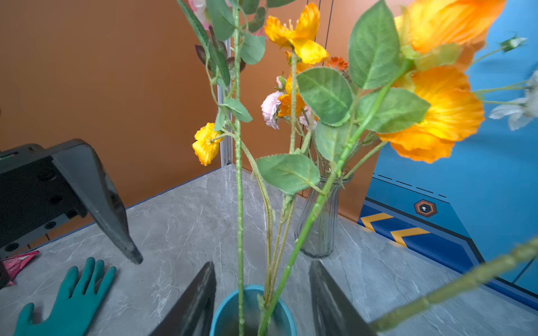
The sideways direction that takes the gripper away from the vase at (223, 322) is right.
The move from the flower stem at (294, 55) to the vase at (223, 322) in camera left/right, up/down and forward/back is 61 mm left, 215 mm down and 13 mm forward.
